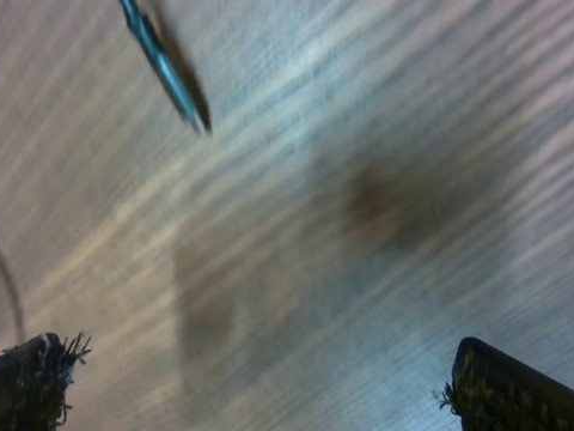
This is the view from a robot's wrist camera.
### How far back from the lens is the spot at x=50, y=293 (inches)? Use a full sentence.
Judging by eye, the spot at x=50, y=293 is 6 inches from the camera.

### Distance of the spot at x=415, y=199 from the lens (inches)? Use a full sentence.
The spot at x=415, y=199 appears at a camera distance of 5 inches.

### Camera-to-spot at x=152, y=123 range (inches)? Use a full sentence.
Seen from the camera, the spot at x=152, y=123 lies at a depth of 6 inches.

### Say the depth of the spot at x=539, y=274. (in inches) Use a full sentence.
The picture puts the spot at x=539, y=274 at a depth of 5 inches.

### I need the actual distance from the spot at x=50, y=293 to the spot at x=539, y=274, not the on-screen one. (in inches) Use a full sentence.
The spot at x=50, y=293 and the spot at x=539, y=274 sit about 8 inches from each other.

